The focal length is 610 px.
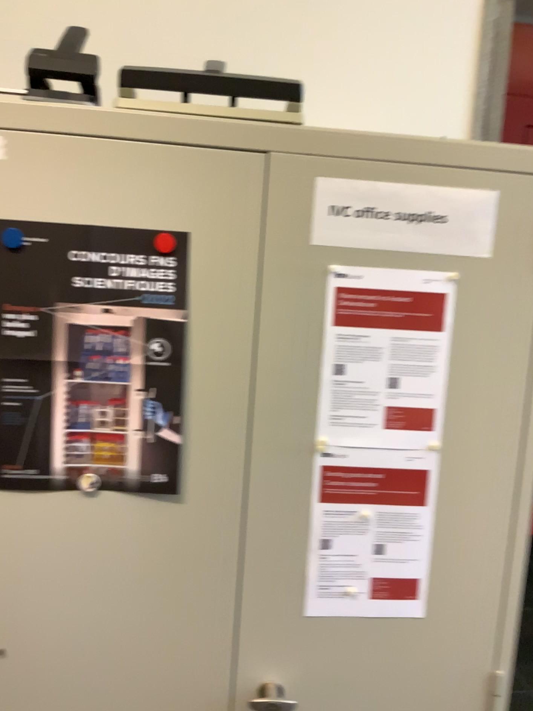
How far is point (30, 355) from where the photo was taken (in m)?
0.94

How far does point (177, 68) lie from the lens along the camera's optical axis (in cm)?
137

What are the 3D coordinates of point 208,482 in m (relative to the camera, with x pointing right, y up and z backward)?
(-0.09, -0.21, -1.00)

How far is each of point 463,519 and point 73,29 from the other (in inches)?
42.9

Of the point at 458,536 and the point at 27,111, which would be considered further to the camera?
the point at 458,536

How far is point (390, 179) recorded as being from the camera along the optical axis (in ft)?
3.16

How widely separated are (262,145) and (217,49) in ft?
2.02

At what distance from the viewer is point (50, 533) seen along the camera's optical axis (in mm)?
983

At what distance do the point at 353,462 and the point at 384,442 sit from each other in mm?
61

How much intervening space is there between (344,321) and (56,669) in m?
0.75

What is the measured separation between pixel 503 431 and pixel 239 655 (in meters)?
0.59

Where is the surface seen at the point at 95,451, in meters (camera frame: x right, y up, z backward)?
(-0.27, -0.15, -0.97)

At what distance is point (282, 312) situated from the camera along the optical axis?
0.97 metres

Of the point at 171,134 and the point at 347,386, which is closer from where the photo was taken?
the point at 171,134

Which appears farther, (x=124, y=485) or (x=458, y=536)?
(x=458, y=536)

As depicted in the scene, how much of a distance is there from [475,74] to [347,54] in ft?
1.05

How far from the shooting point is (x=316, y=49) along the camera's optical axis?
1426 millimetres

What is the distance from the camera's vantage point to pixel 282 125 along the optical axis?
0.96m

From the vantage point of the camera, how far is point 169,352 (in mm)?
958

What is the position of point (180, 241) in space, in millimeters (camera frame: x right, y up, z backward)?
(-133, 176, -940)

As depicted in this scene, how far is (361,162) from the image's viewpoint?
955 millimetres
